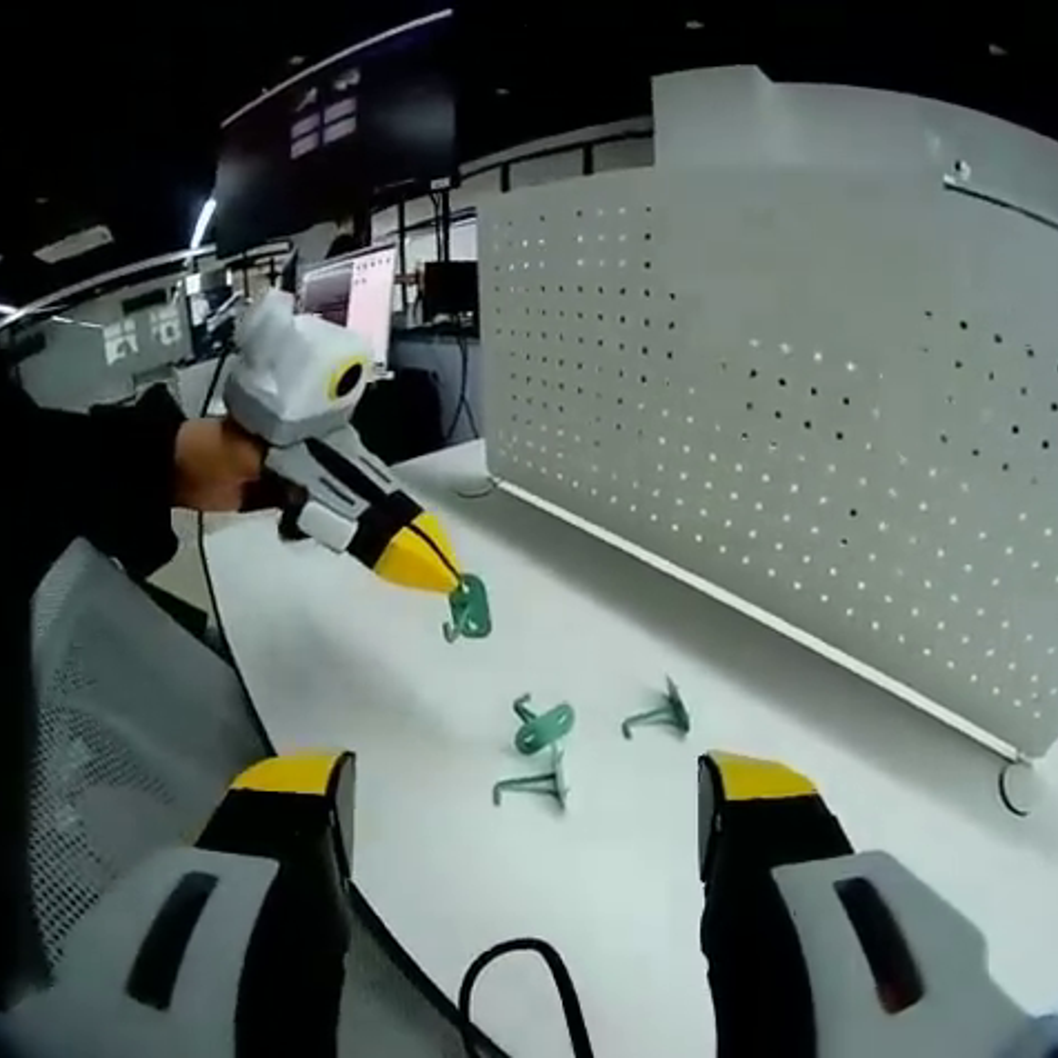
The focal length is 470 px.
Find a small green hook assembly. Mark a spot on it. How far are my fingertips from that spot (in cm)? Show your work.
Where the fingertips would meet: pixel (557, 727), depth ≈ 12.8 cm
Small green hook assembly: pixel (470, 603), depth ≈ 27.2 cm
Ahead = object depth − fingertip depth = 27.2 − 12.8 = 14.4 cm
Right of the fingertips ≈ -4.0 cm
Down from the fingertips ≈ -1.6 cm
Total distance = √(ahead² + right² + down²) = √(14.4² + (-4.0)² + (-1.6)²) = 15.0 cm
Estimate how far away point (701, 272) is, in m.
0.306
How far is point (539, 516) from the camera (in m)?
0.549
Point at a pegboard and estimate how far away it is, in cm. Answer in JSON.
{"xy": [879, 403], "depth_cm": 24.0}
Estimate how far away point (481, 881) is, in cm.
20.1
